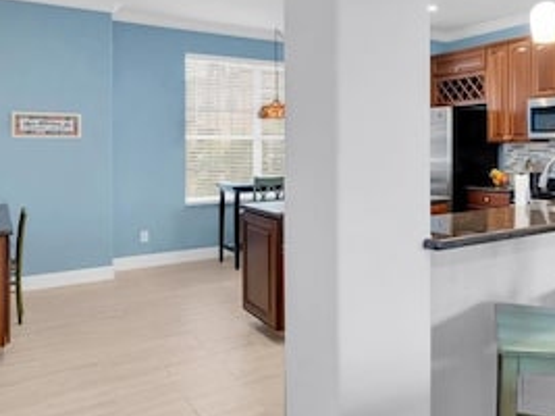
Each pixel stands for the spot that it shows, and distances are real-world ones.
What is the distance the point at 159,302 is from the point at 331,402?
3.65 metres

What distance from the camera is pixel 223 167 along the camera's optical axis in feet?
22.2

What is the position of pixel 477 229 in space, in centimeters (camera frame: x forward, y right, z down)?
(168, 64, 7)

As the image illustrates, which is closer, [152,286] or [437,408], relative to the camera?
[437,408]

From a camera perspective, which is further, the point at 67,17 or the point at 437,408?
the point at 67,17

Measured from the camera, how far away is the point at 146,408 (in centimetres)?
300

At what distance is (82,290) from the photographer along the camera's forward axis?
5503 millimetres

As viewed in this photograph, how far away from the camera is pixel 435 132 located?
19.4 ft

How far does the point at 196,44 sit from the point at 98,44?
1095mm

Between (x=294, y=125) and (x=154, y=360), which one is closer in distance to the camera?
(x=294, y=125)

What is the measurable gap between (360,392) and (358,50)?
0.88 m

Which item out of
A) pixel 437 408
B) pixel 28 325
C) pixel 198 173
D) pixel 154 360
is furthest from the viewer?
pixel 198 173

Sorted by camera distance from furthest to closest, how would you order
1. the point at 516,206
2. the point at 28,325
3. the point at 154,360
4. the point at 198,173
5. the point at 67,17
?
the point at 198,173
the point at 67,17
the point at 28,325
the point at 154,360
the point at 516,206

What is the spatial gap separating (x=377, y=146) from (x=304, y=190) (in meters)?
0.23

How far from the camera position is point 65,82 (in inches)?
219

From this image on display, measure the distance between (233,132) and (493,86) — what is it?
3.09 m

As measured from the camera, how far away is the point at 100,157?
228 inches

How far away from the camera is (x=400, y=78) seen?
1429 mm

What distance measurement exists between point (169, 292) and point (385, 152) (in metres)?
4.10

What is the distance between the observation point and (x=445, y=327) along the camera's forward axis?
1834 mm

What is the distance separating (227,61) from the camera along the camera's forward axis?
257 inches

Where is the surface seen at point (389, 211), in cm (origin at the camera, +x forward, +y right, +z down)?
(145, 31, 1)

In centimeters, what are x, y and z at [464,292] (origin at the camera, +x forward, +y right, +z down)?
(185, 66, 29)
